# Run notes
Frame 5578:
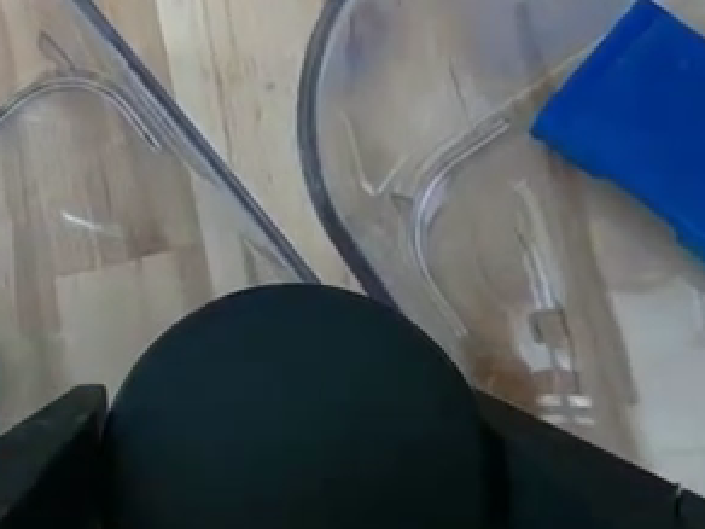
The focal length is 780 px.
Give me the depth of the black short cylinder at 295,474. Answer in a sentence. The depth is 8.6 centimetres.
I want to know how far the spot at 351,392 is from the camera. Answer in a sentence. It's 8.8 centimetres away.
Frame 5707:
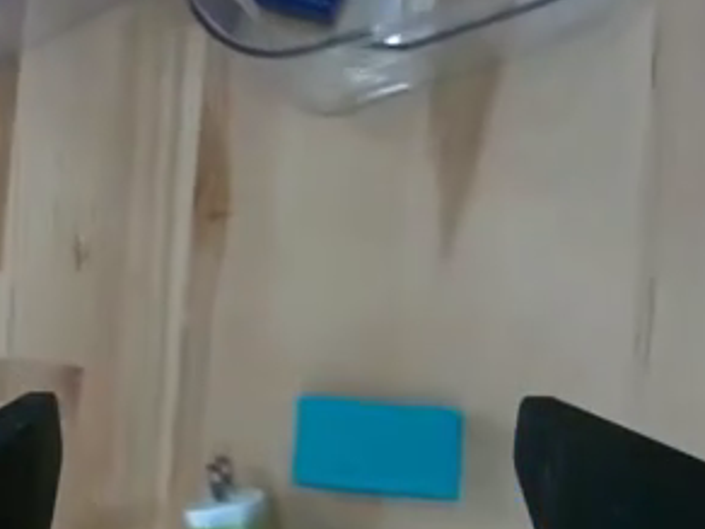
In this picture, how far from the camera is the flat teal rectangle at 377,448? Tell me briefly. Approximately 30.4 centimetres.
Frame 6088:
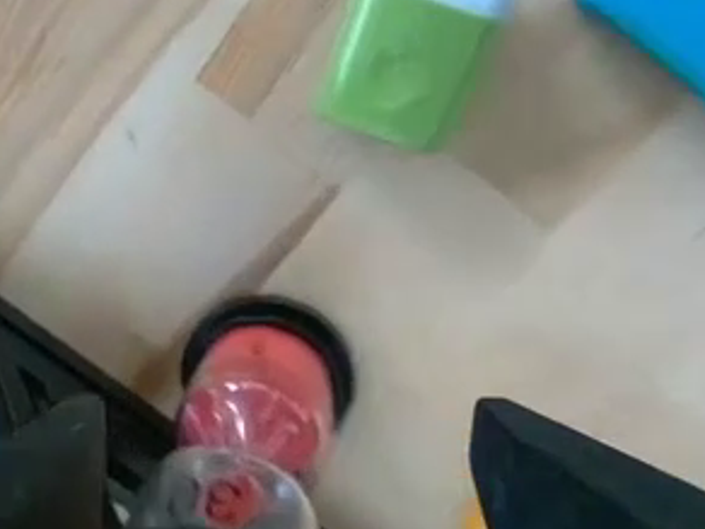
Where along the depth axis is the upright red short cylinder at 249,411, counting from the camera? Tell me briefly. Looks like 16.6 centimetres.
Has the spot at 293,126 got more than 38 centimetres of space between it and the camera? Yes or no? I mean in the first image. no
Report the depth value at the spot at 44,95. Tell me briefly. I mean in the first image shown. 21.8 centimetres, roughly.
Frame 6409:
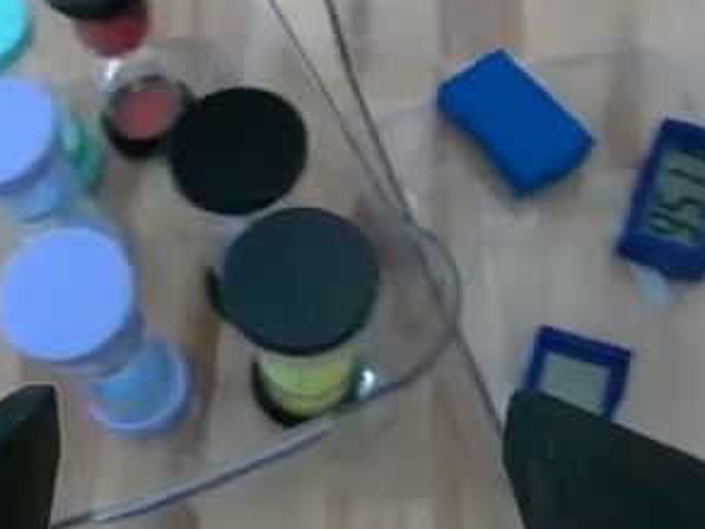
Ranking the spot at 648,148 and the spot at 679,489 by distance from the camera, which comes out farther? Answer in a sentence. That's the spot at 648,148.
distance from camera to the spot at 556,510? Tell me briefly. 9.8 centimetres or so.
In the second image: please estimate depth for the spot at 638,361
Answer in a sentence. The spot at 638,361 sits about 31.8 centimetres away.
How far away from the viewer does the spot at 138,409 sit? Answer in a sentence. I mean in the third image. The spot at 138,409 sits about 21.1 centimetres away.
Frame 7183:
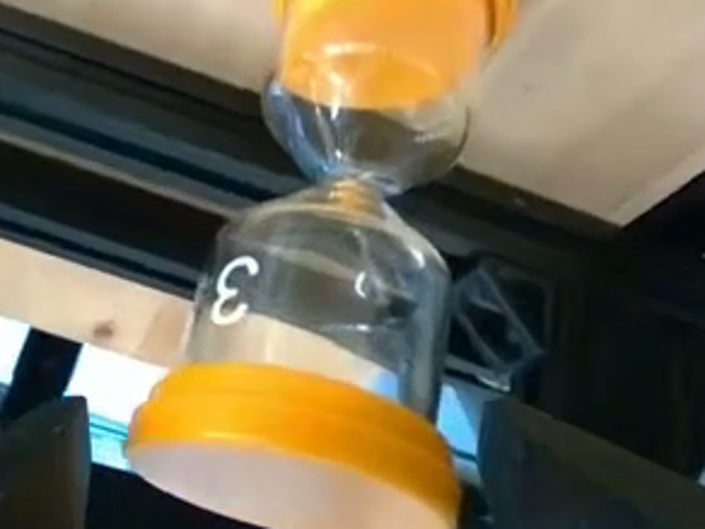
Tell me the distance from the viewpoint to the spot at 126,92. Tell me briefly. Approximately 17.2 centimetres.
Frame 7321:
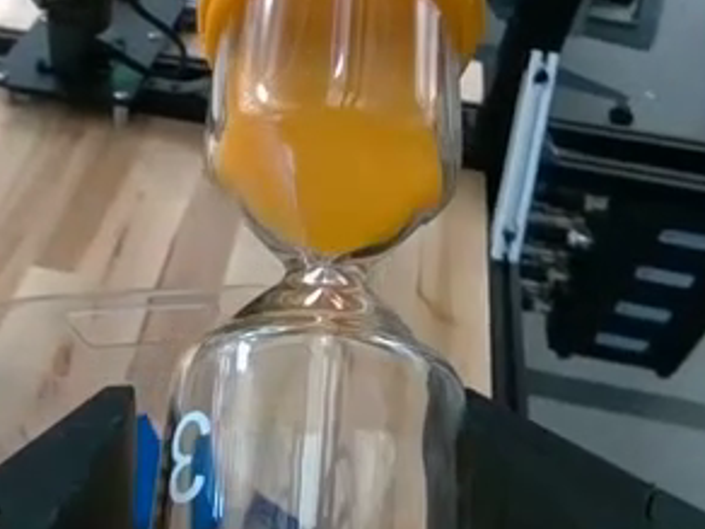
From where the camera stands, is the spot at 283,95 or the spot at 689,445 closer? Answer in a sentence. The spot at 283,95 is in front.
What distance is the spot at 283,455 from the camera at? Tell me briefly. Close to 8.1 centimetres.
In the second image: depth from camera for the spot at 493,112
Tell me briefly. Close to 32.9 centimetres.
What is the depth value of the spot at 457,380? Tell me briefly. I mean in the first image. Maybe 9.1 centimetres.
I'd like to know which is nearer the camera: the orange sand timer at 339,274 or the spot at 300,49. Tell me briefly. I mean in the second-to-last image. The orange sand timer at 339,274.
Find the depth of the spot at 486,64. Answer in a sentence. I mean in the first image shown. I'd estimate 21.2 centimetres.
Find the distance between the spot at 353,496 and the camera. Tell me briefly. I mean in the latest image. Roughly 7.9 centimetres.
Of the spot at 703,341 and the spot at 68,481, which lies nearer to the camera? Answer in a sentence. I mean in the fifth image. The spot at 68,481 is closer to the camera.
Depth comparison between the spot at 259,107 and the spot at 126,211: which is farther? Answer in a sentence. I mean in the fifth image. My answer is the spot at 126,211.
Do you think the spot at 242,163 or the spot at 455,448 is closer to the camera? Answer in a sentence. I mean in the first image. The spot at 455,448 sits closer.
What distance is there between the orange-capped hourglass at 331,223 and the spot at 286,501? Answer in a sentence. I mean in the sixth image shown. It's about 3.7 centimetres.
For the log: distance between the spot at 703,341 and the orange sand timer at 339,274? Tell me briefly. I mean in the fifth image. Roughly 12.1 centimetres in a straight line.
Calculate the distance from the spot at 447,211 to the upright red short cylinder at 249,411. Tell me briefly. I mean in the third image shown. Estimated: 6.8 centimetres.
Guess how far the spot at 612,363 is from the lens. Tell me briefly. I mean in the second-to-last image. 18.7 centimetres or so.
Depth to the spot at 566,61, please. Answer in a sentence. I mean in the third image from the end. I'd say 39.4 centimetres.
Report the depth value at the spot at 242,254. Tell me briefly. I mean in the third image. Depth: 20.0 centimetres.
